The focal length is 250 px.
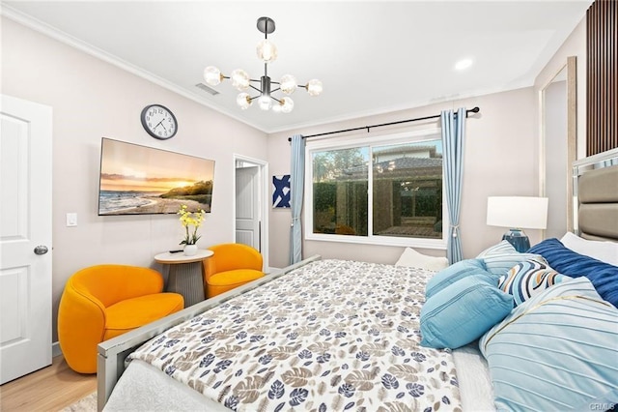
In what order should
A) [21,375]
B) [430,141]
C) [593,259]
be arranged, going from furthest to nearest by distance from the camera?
[430,141]
[21,375]
[593,259]

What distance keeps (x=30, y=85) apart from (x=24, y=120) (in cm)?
35

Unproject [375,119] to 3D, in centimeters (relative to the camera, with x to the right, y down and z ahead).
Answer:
(102, -134, 383)

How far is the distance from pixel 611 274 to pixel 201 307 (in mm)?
2026

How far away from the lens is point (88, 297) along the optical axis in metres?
1.88

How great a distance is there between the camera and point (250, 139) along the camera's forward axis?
4352 millimetres

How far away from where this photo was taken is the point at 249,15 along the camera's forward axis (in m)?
1.94

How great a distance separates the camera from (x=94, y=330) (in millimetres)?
1829

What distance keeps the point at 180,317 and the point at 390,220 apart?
313cm

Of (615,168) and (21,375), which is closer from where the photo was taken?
(615,168)

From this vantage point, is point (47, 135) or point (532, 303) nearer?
point (532, 303)

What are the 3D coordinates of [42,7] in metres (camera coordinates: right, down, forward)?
(-2.05, -1.53, 1.90)

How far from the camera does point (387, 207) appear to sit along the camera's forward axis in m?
3.83

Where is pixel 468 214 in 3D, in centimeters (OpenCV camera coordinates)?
(210, 11, 324)

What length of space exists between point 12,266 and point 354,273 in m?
2.76

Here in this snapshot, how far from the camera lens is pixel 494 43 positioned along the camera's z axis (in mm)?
2281

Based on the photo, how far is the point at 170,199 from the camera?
9.92 ft

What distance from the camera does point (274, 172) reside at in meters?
4.70

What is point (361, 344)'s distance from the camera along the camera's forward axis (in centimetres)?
116

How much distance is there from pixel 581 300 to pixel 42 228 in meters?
3.32

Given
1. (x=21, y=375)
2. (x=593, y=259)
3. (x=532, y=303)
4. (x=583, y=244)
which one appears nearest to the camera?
(x=532, y=303)

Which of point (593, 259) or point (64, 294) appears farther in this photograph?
point (64, 294)

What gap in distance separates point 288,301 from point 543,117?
3292 mm
